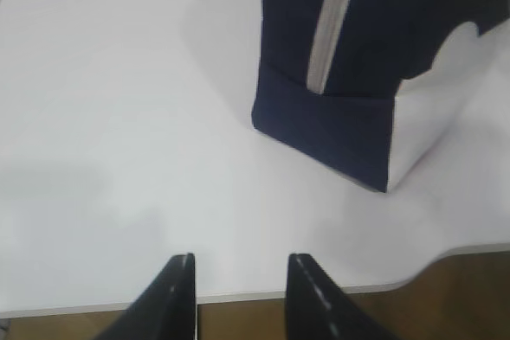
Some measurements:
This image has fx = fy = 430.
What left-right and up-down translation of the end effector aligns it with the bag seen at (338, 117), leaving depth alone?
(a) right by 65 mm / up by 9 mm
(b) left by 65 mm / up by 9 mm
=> a
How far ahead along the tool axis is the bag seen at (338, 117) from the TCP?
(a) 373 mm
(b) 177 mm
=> b
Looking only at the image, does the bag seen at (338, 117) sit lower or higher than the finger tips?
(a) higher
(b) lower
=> a
